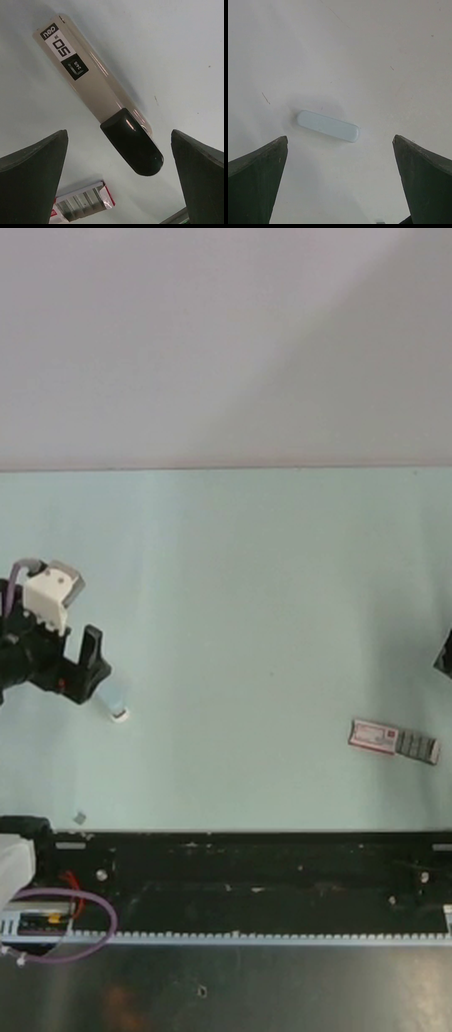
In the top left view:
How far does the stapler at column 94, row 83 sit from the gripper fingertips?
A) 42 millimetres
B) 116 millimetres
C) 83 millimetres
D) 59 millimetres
A) 42 millimetres
